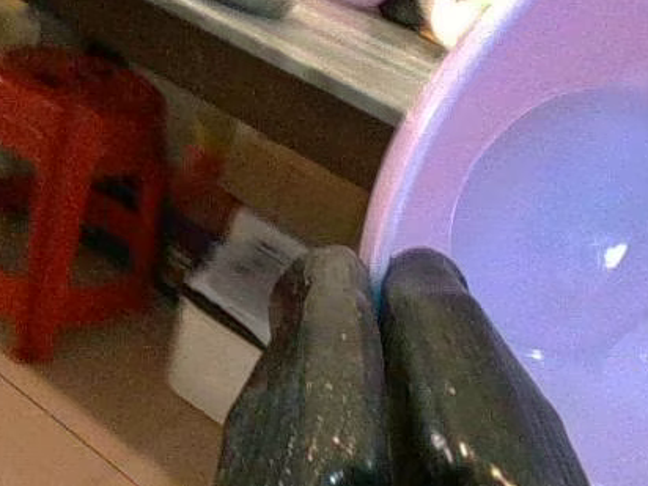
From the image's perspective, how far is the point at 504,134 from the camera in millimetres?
120

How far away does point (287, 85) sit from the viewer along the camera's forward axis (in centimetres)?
64.6

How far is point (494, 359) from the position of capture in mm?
69

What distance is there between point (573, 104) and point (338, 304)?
0.244ft

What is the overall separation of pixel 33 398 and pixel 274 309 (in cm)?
110.7

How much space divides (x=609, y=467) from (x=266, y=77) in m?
0.571

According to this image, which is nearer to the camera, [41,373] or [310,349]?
[310,349]

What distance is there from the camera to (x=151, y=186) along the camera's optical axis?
3.815ft

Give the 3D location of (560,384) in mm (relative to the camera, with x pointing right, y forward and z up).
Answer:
(52, 143, -31)

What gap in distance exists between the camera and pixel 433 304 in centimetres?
7.7

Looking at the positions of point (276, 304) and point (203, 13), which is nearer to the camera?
point (276, 304)

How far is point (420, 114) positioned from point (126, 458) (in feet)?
3.461

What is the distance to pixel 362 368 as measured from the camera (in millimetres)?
66

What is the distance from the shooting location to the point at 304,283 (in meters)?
0.081

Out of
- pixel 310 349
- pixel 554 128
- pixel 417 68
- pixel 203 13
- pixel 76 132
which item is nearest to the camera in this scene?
pixel 310 349

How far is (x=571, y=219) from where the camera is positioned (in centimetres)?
13.5

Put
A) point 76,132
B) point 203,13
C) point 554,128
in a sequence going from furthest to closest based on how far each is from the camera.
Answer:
point 76,132 > point 203,13 > point 554,128

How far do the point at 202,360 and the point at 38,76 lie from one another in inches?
21.07

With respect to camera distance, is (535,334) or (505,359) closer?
(505,359)

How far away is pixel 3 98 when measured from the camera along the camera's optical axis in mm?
949

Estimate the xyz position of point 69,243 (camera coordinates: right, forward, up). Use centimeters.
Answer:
(-41.2, 102.2, 0.0)

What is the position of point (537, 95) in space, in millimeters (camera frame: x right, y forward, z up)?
(38, 117, 27)
